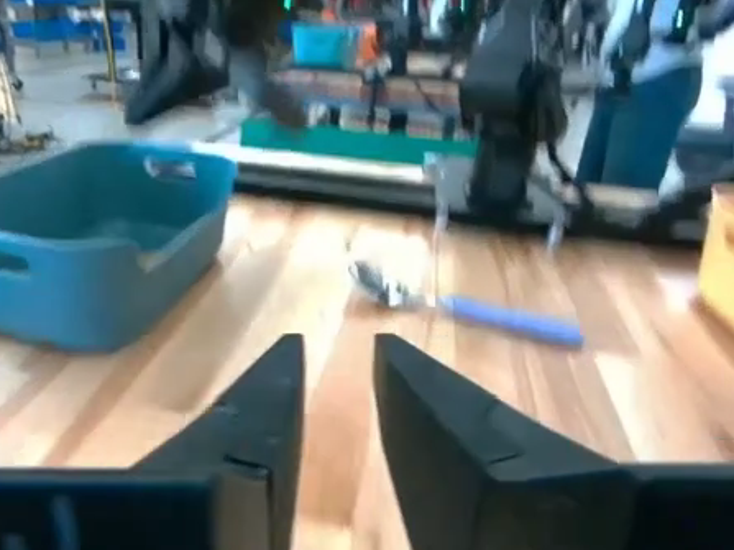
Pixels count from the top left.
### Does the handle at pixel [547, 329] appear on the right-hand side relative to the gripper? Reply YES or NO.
YES.

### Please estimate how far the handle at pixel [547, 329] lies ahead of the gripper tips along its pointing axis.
~23.0 centimetres.

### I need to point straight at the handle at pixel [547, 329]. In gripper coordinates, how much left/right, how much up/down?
Right: 16.2 centimetres, then down: 10.8 centimetres.

